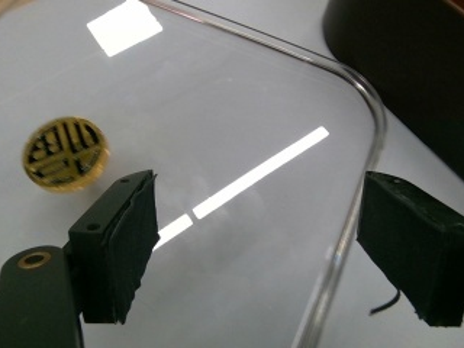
Input: Planning a pinch grasp on the gold sticker: how wide is it? Tell me briefly.
Output: Probably around 3.3 cm.
